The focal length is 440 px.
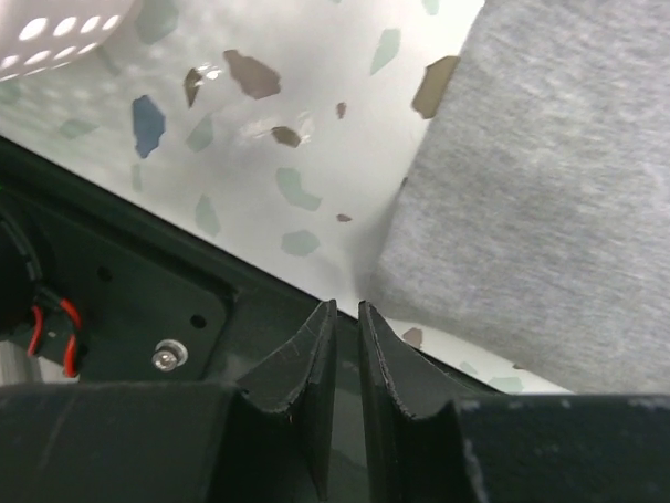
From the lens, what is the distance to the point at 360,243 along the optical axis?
0.540 feet

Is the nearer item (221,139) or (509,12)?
(509,12)

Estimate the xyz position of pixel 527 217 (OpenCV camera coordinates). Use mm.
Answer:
(69, -12, 152)

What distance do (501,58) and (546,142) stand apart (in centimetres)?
3.1

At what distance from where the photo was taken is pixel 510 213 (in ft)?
0.500

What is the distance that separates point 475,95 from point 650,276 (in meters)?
0.093

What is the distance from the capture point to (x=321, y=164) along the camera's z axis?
15.6 cm

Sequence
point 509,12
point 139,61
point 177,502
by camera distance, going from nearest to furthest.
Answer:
point 177,502 < point 509,12 < point 139,61

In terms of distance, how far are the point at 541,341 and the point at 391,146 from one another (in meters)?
0.097

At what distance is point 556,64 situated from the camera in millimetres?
133

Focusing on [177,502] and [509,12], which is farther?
[509,12]

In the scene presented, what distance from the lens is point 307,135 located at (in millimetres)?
152

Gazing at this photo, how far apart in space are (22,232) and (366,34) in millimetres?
142

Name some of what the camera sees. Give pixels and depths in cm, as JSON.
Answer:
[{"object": "black base plate", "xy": [121, 286], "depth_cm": 17.5}]

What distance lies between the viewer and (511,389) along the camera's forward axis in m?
0.180

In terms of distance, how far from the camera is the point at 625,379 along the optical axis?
171mm

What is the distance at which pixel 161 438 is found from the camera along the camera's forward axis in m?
0.031

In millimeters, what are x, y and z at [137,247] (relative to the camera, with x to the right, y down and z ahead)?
(-77, -2, 171)
